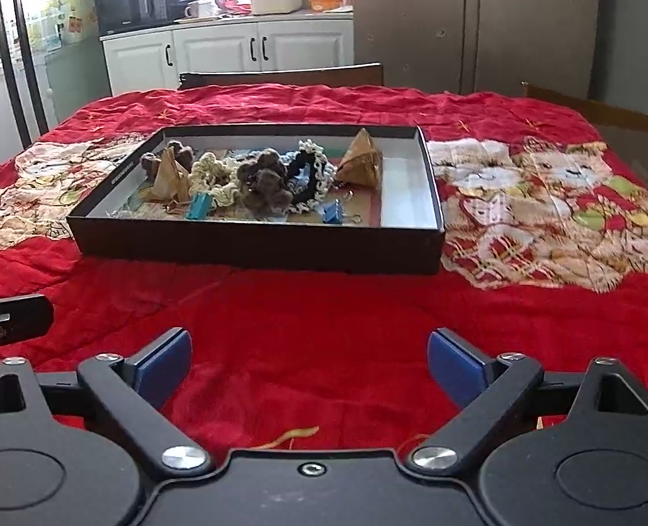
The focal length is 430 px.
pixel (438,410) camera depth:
9.0 in
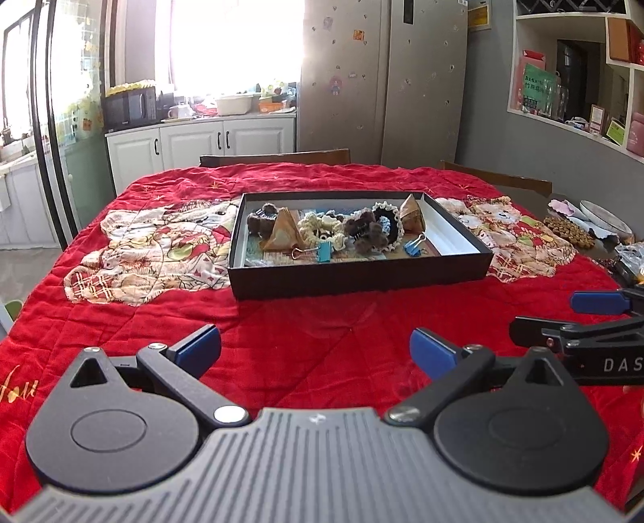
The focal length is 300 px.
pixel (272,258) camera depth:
14.6 in
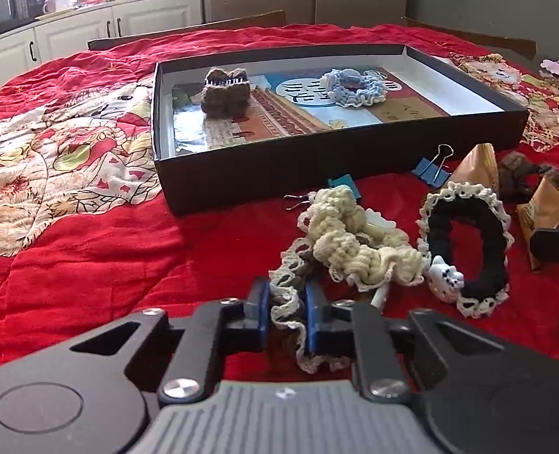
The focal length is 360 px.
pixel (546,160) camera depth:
10.5 in
